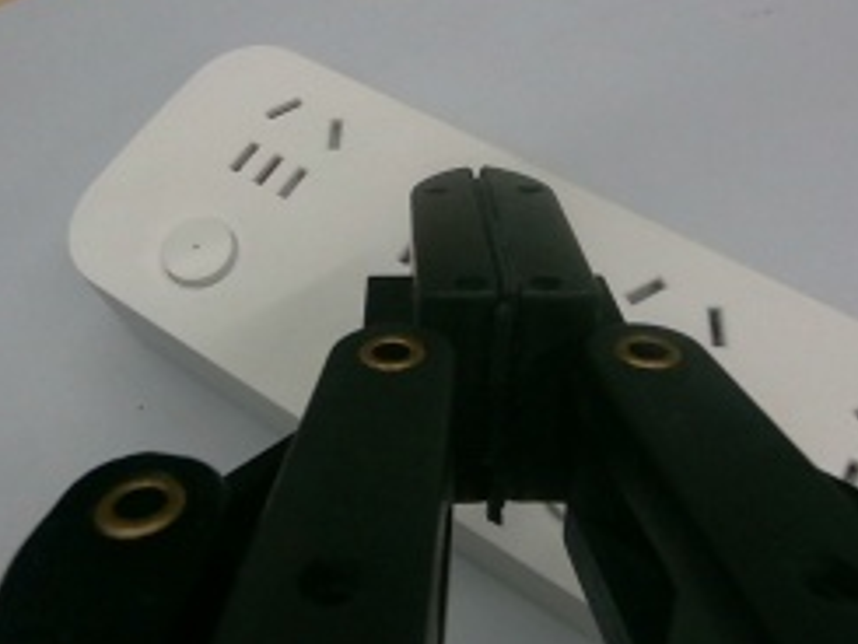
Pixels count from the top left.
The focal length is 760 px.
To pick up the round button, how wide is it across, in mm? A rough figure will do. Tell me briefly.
Just about 15mm.
